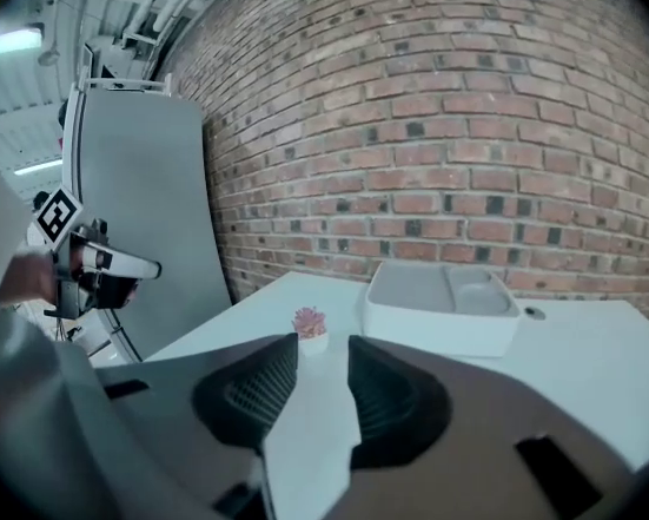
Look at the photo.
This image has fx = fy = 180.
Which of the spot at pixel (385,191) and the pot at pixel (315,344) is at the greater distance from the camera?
The spot at pixel (385,191).
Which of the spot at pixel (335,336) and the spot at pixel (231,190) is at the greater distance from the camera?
The spot at pixel (231,190).
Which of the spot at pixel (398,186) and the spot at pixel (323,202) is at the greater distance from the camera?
The spot at pixel (323,202).
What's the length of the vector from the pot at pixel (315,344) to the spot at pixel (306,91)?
It comes to 25.6 inches.
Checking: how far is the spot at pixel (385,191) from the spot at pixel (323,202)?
About 7.1 inches apart.
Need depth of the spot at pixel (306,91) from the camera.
Roughly 15.5 inches.
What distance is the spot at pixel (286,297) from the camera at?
It's about 19.0 inches away.
